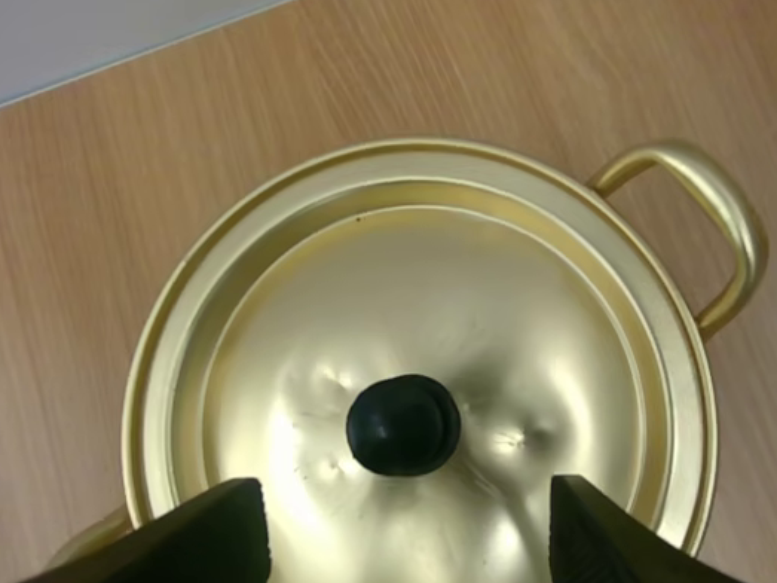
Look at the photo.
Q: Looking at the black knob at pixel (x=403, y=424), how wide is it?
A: Around 3.0 cm across.
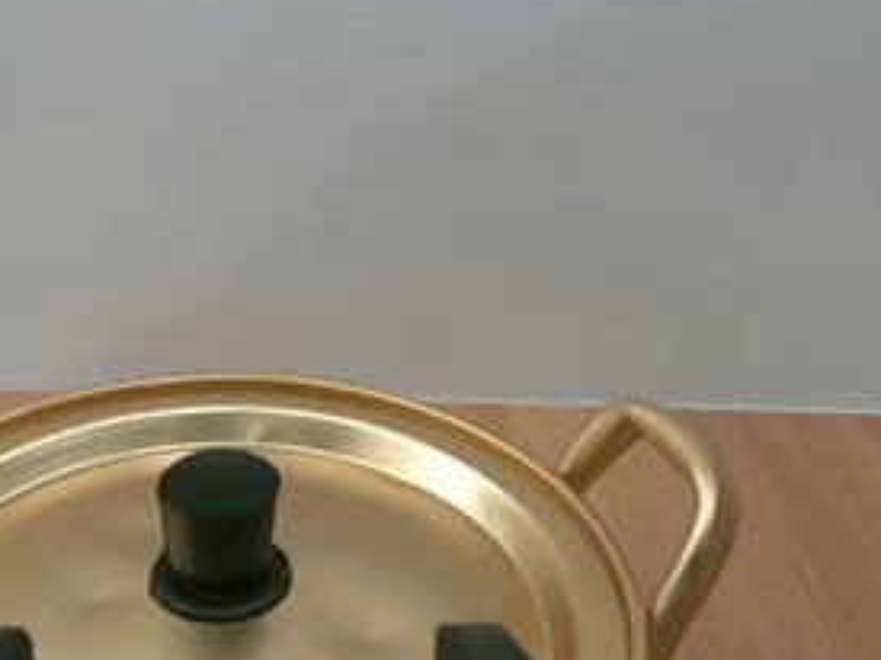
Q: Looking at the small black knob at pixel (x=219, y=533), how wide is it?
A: Around 2.1 cm across.
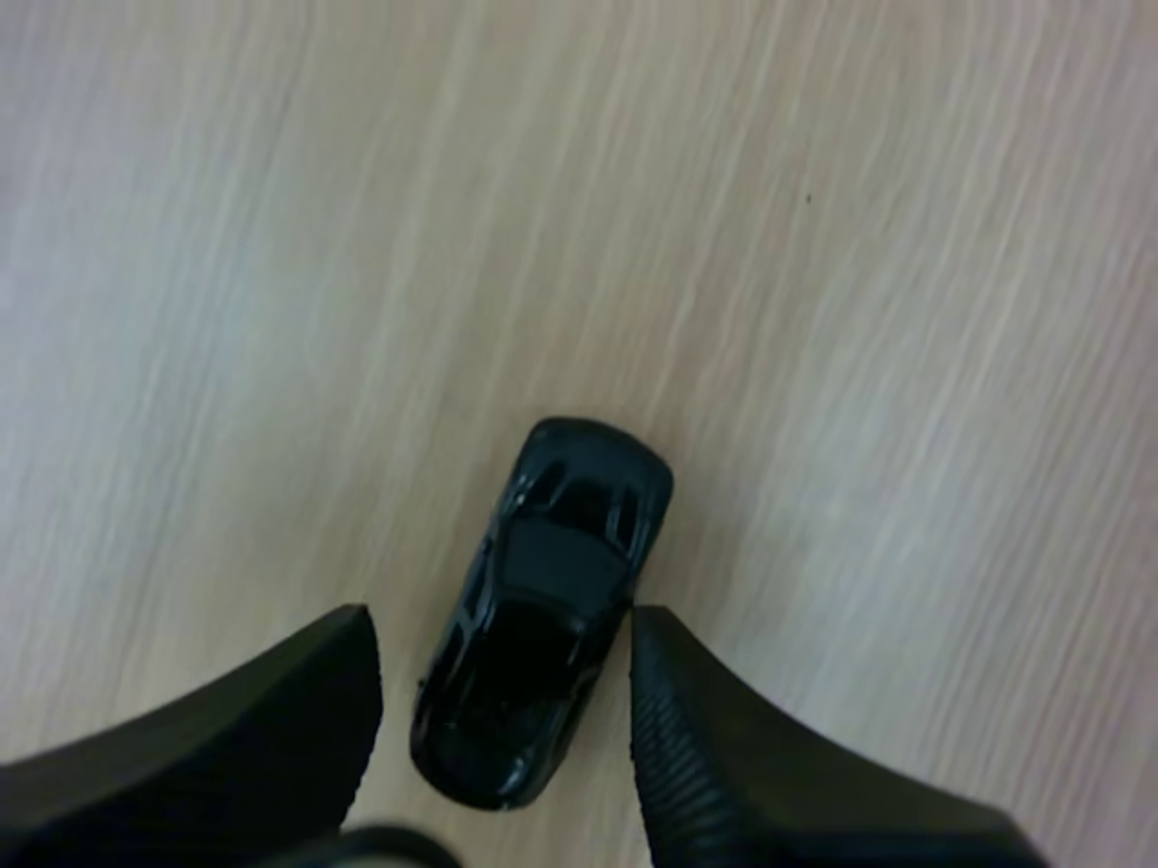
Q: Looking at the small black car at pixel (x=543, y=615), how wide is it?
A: Around 2.8 cm across.
